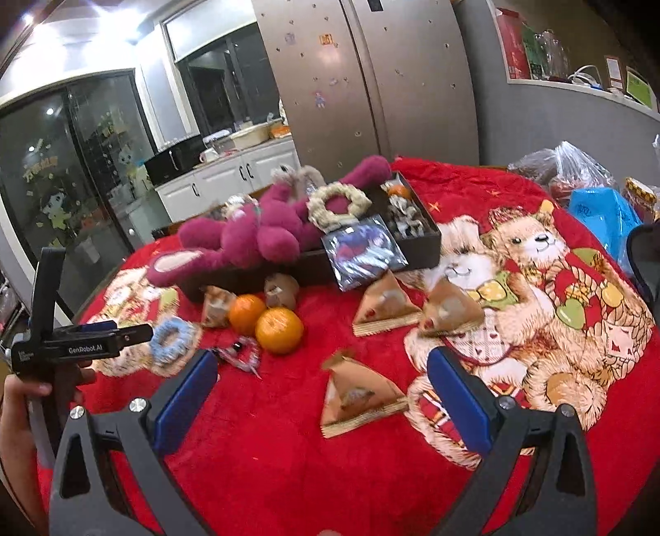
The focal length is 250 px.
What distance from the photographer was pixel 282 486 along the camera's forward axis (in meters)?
0.119

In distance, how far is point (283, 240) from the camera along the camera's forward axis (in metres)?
0.218

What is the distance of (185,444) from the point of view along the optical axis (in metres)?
0.150

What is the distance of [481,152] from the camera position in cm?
101.8

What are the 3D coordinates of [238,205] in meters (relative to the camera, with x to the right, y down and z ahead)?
(-0.126, -0.103, 0.353)

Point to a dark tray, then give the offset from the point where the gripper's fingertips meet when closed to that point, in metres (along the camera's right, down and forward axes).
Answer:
(429, 243), offset (0.101, -0.067, 0.100)

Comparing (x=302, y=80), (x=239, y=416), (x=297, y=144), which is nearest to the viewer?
(x=239, y=416)

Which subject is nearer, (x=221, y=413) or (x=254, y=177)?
(x=221, y=413)

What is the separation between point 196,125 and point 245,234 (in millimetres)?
2276

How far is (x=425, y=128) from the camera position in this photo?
0.951 meters

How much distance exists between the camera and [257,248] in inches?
9.52

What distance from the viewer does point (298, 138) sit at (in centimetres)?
107.6

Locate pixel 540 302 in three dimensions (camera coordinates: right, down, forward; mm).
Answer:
(199, 25, 168)

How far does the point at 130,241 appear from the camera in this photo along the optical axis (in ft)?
5.179

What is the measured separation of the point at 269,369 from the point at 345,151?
1121mm

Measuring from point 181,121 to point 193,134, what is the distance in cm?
20.0

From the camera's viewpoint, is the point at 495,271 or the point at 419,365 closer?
the point at 419,365

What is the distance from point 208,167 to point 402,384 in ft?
6.230
